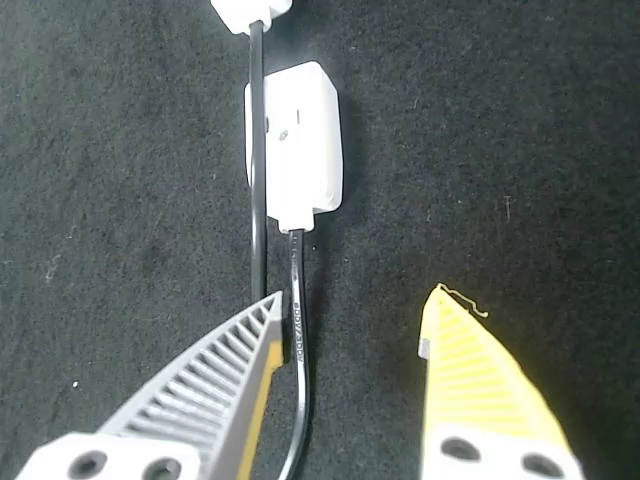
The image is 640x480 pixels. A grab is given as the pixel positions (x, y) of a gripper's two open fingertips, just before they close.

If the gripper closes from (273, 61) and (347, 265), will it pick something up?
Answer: Yes

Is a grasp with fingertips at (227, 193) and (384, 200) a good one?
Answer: Yes

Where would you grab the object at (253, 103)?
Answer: [[244, 146], [362, 187]]

